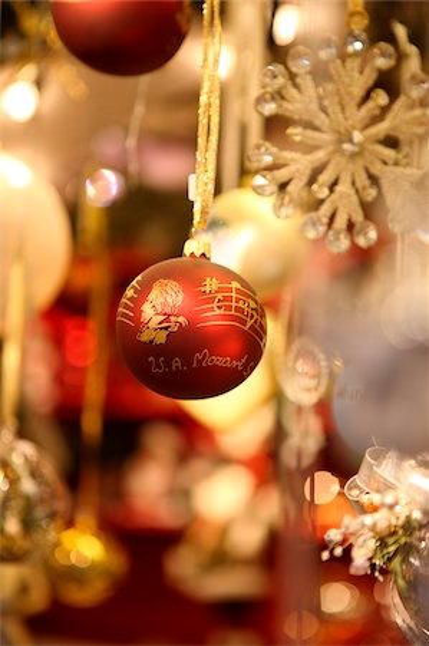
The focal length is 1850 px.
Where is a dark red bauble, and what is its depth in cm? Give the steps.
Position in the image: (190, 329)
Edge pixels: (118, 313), (264, 343)
Apparent span = sqrt((264 - 118)^2 + (343 - 313)^2) = 149 px
Real span: about 7.9 cm
Depth = focal length * real span / apparent span = 1850 * 7.9 / 149 = 98.1 cm
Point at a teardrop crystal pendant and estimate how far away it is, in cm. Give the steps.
Position in the image: (304, 372)
Edge pixels: (304, 336), (304, 405)
Apparent span = 405 - 336 = 69 px
Real span: about 4.5 cm
Depth = focal length * real span / apparent span = 1850 * 4.5 / 69 = 120.7 cm
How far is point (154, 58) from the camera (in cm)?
107.4
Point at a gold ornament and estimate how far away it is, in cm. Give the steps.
Position in the image: (85, 566)
Edge pixels: (73, 605), (98, 530)
Apparent span = sqrt((98 - 73)^2 + (605 - 530)^2) = 79 px
Real span: about 6.4 cm
Depth = focal length * real span / apparent span = 1850 * 6.4 / 79 = 149.9 cm
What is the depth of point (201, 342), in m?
0.971
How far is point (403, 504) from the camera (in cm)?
102.6
